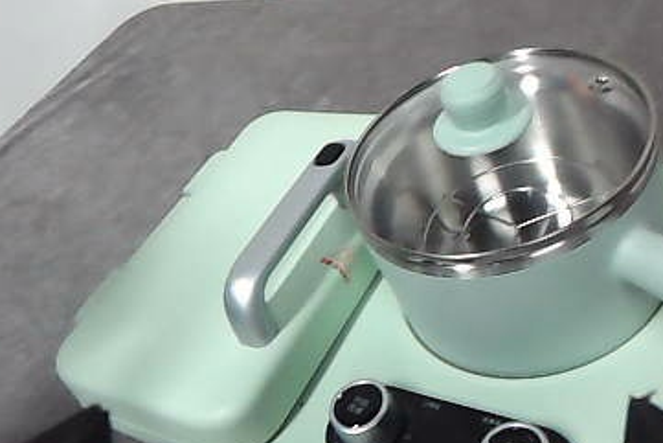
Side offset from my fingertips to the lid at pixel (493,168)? 0.060 m right
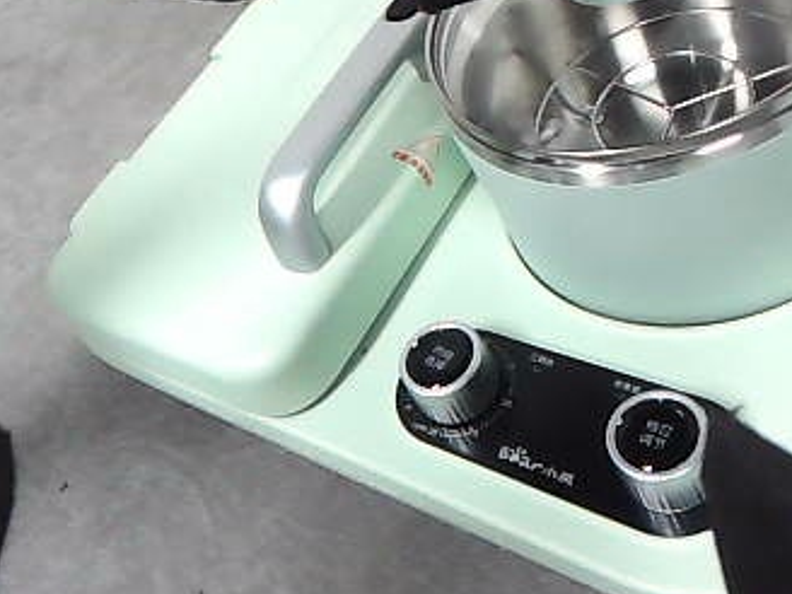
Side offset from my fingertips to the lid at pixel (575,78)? 0.076 m right
